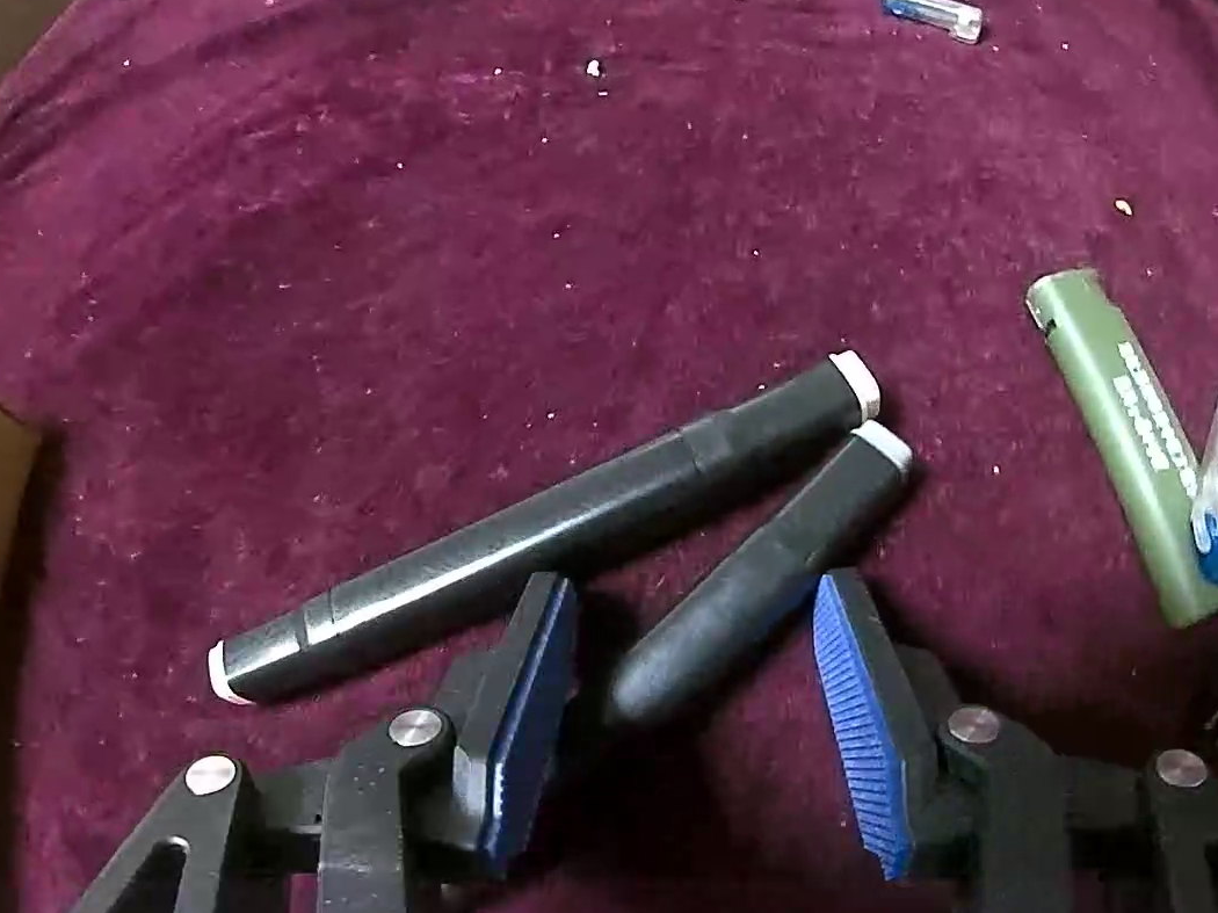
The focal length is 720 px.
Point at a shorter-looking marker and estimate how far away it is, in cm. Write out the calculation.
Position in the image: (766, 574)
Endpoints: (725, 559), (786, 621)
Span in the image = √((786 − 725)² + (621 − 559)²) = 87 px
True span ≈ 1.5 cm
Depth = focal length × true span / span in the image = 720 × 1.5 / 87 = 12.4 cm
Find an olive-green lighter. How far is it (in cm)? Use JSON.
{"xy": [1137, 458], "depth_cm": 11.9}
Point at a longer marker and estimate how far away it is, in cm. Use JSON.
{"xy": [545, 534], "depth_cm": 12.6}
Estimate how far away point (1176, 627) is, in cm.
11.3
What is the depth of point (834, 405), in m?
0.133
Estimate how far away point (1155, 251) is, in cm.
15.2
